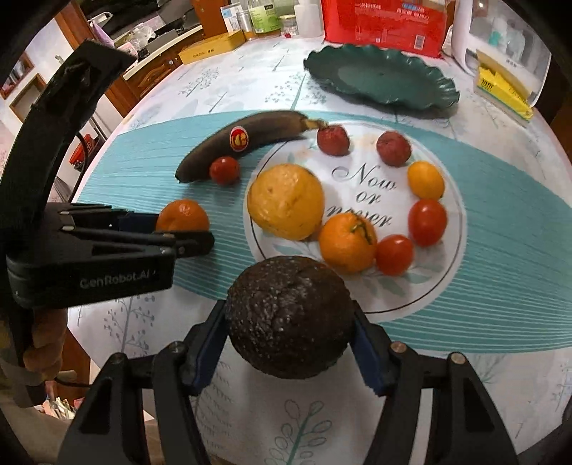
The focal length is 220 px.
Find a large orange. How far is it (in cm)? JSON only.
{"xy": [348, 239], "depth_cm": 12.6}
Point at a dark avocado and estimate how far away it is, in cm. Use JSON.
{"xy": [289, 307], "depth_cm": 8.3}
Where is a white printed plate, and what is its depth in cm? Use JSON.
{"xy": [358, 181], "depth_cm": 17.7}
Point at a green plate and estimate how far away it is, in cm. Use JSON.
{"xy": [386, 76], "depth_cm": 23.2}
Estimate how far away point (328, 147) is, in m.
0.18
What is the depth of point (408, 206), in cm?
16.1
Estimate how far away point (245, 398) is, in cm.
12.9
